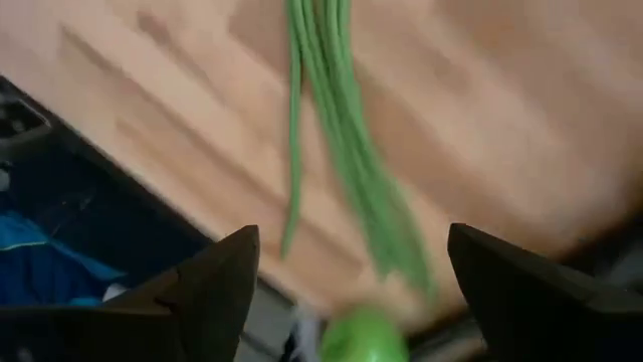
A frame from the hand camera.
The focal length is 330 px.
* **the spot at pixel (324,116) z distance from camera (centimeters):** 24.9
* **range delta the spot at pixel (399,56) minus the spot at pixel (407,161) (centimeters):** -3.3
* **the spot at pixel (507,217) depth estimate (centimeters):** 25.3
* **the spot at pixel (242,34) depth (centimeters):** 23.5
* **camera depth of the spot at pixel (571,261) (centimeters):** 25.3
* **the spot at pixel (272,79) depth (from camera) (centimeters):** 24.6
